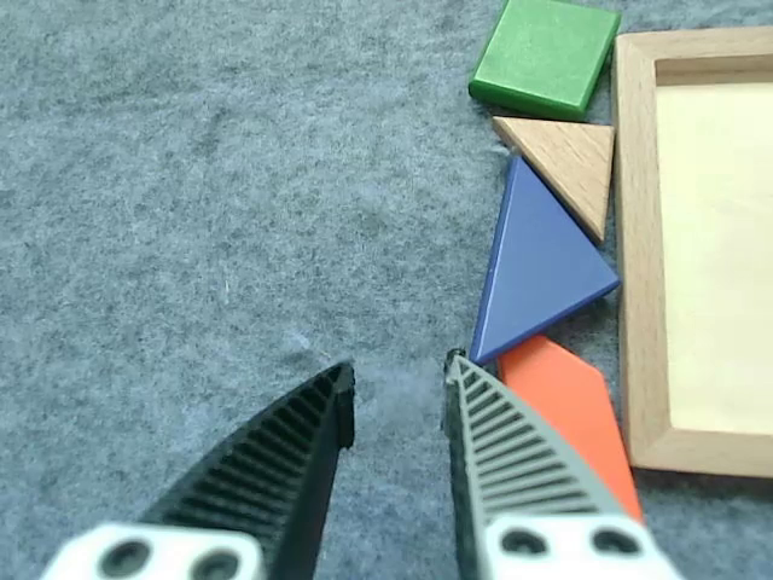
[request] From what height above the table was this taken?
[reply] It's 15.4 cm up.
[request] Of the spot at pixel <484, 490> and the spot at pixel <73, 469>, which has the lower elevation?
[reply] The spot at pixel <73, 469> is lower.
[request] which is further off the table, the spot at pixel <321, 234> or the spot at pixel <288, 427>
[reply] It's the spot at pixel <288, 427>.
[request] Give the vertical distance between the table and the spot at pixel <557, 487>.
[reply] Its height is 6.7 cm.
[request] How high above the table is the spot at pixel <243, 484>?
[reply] Its height is 6.7 cm.
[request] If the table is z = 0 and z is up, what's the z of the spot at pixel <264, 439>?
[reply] Its height is 5.8 cm.
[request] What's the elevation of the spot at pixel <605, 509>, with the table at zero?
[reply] It's 7.0 cm up.
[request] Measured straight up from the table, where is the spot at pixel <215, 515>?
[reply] It's 7.4 cm up.
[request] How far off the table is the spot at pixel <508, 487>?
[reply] It's 6.8 cm up.
